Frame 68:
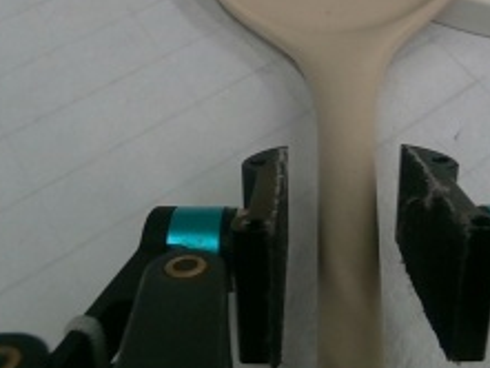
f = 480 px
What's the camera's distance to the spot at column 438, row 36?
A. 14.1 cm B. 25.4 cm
A. 14.1 cm
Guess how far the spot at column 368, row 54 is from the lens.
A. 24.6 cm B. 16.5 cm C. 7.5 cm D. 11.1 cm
D. 11.1 cm
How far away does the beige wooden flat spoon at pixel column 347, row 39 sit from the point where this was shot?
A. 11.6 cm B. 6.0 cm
A. 11.6 cm
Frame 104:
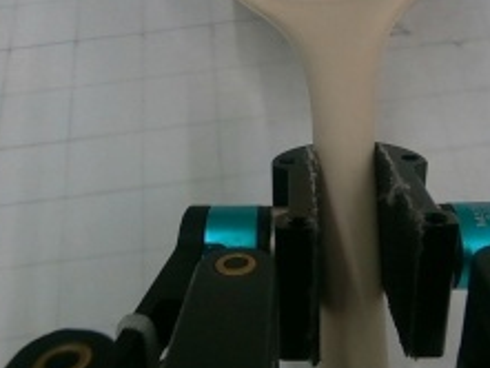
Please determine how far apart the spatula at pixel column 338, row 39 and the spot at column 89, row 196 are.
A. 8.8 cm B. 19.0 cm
A. 8.8 cm
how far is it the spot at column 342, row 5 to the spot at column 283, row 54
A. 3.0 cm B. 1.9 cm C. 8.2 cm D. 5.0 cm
D. 5.0 cm
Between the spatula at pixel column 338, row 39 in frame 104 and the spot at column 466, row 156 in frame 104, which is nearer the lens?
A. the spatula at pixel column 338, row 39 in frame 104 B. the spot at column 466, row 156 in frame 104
A. the spatula at pixel column 338, row 39 in frame 104
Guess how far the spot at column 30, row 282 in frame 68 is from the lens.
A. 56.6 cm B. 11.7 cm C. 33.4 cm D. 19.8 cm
B. 11.7 cm
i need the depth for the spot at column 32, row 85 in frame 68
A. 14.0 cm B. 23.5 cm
A. 14.0 cm
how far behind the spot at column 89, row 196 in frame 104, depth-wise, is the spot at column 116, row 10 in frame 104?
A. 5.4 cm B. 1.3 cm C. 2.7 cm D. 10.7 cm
C. 2.7 cm
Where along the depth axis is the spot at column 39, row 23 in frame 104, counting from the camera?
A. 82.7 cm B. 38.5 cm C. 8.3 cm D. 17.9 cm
D. 17.9 cm
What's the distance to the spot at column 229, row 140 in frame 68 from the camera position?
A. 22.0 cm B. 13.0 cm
B. 13.0 cm
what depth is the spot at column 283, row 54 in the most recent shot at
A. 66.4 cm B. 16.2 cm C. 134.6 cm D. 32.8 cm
B. 16.2 cm
